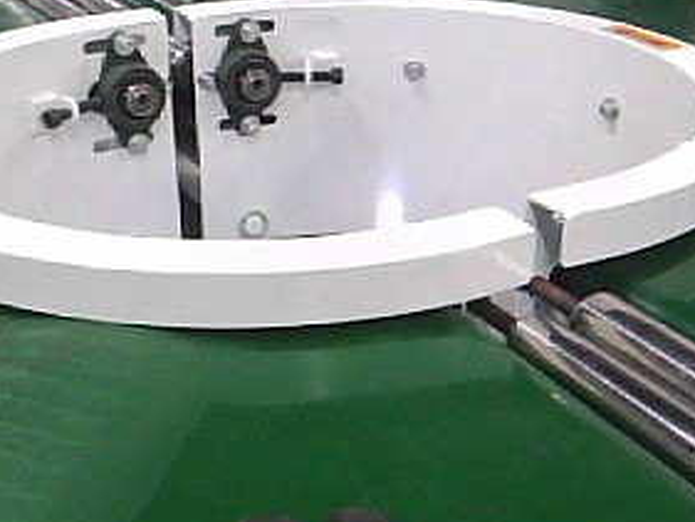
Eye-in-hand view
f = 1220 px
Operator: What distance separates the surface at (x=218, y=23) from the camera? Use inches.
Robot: 43.5
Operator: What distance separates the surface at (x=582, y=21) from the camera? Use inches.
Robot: 42.0
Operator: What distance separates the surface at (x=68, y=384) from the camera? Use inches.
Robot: 22.6
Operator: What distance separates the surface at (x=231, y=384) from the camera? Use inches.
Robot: 22.7
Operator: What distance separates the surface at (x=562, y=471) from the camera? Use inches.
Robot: 20.2
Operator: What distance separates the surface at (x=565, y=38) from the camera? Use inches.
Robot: 41.7
